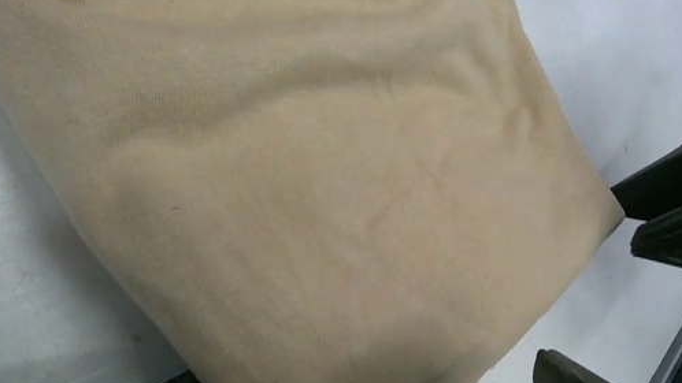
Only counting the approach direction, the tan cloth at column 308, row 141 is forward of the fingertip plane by 4.7cm.
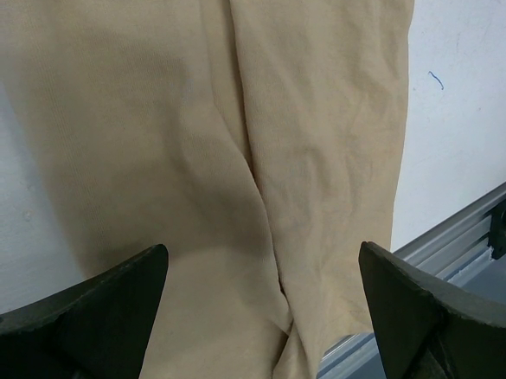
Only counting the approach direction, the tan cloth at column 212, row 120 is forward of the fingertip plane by 5.0cm.
